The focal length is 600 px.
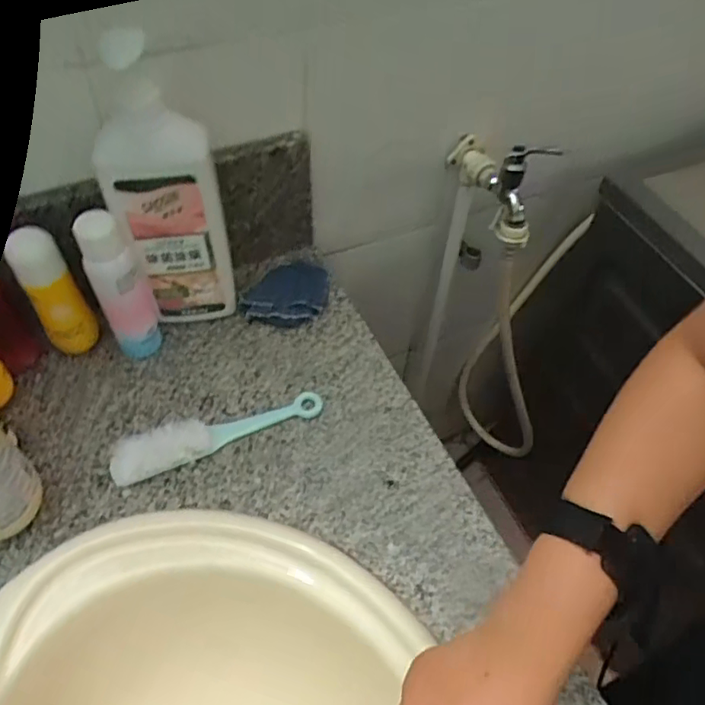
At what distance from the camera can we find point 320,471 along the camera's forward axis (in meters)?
0.574

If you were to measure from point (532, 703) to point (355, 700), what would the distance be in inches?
10.02

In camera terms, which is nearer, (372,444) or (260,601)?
(260,601)

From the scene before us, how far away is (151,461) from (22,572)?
13.4cm

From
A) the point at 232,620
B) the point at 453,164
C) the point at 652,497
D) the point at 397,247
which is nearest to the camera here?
the point at 652,497

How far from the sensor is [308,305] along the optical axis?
0.662 metres

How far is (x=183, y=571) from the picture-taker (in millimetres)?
506

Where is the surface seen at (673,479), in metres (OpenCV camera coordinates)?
(0.197, 0.078, 0.370)

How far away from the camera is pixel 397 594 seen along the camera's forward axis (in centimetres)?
51.1

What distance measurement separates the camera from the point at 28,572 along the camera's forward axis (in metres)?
0.501

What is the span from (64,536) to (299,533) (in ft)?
0.680

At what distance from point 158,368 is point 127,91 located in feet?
0.920

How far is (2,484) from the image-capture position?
47.2 centimetres

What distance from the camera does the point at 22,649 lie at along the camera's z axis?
46.1 centimetres

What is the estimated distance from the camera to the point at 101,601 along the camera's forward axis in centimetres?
48.6

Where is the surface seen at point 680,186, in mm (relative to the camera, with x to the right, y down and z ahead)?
(466, -236, 855)

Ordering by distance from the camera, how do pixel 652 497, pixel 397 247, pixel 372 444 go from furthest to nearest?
pixel 397 247, pixel 372 444, pixel 652 497

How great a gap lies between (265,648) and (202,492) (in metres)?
0.149

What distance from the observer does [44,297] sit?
1.860 feet

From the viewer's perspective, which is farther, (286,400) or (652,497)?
(286,400)

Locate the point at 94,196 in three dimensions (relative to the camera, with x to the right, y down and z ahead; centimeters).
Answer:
(-23.9, -14.4, 55.7)

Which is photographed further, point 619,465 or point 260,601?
point 260,601

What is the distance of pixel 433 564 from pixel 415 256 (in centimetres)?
56.4
